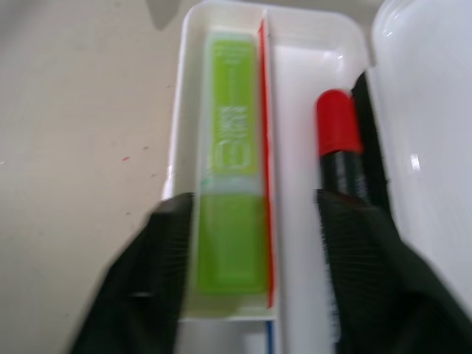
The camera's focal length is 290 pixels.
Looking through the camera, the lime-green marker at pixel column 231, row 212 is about 4.4 in away.
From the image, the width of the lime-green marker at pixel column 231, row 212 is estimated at 0.9 in.
